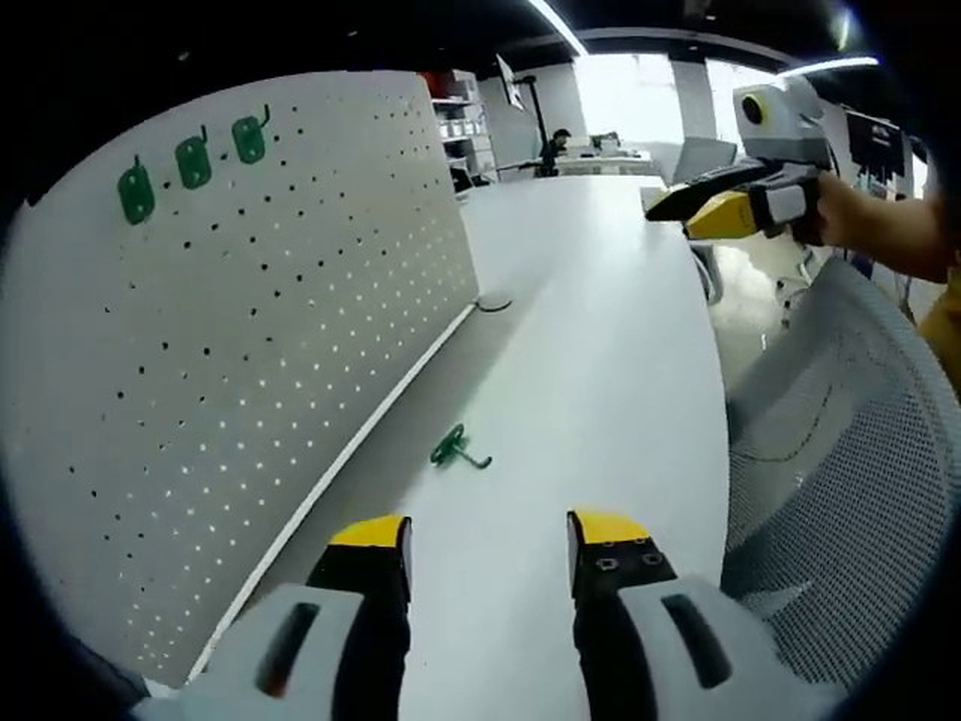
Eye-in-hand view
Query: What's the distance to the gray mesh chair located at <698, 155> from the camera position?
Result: 76.4 centimeters
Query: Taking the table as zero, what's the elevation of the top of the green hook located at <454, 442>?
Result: 1.6 centimeters
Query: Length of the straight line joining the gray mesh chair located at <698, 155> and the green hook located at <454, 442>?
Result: 126.2 centimeters
